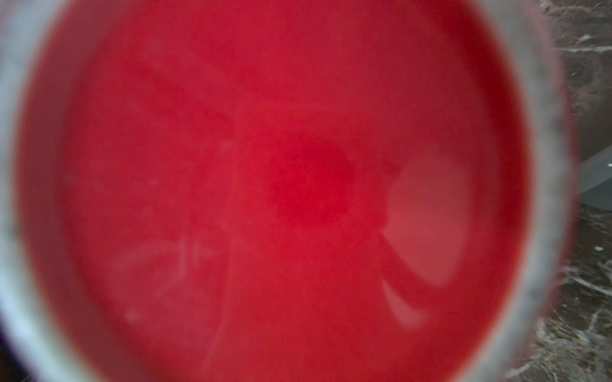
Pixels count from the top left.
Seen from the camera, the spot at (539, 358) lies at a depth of 6.7 in.
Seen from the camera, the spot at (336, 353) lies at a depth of 3.3 in.
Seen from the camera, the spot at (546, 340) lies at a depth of 6.8 in.
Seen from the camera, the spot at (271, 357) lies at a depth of 3.1 in.
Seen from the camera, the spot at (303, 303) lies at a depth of 3.3 in.
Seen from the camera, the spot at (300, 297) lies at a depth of 3.3 in.
